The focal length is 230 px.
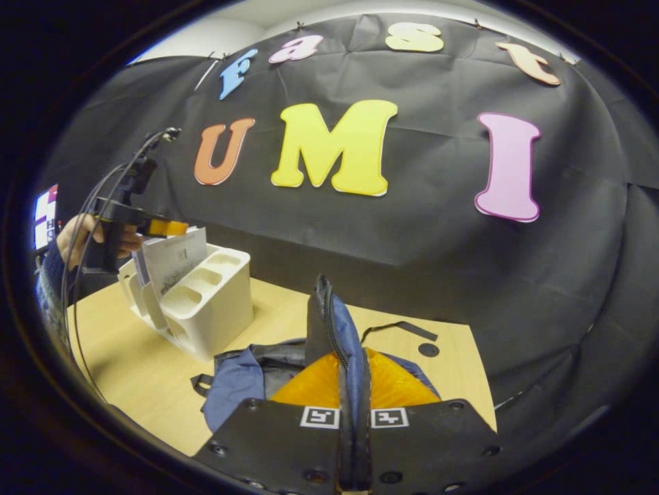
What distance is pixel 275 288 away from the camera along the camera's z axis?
72.6 cm

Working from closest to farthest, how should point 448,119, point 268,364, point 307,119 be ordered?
1. point 268,364
2. point 448,119
3. point 307,119

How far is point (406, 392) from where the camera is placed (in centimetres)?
7.7

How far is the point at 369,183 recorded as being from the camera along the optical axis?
536 millimetres

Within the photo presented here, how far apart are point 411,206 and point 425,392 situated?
0.485 metres

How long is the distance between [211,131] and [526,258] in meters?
1.231

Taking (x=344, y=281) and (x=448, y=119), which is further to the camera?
(x=344, y=281)

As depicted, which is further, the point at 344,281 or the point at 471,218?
the point at 344,281

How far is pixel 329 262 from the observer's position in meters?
0.618

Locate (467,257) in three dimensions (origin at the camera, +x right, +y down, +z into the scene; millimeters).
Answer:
(325, 19, 460)

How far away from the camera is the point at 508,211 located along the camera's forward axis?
1.238ft

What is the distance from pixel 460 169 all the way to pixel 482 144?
100 mm

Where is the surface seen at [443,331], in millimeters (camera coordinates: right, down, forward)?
(310, 257, 520)

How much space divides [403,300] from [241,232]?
583mm

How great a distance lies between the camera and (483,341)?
0.466m

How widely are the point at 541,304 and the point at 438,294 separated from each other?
0.301 metres

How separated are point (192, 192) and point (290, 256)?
623 mm

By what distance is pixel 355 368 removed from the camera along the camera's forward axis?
0.104 metres

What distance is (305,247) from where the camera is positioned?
639 mm

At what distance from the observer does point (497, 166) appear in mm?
373

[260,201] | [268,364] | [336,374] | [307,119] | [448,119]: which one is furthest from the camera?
[260,201]

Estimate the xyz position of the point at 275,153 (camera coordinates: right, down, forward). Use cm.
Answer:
(-17.5, -34.1, 65.0)
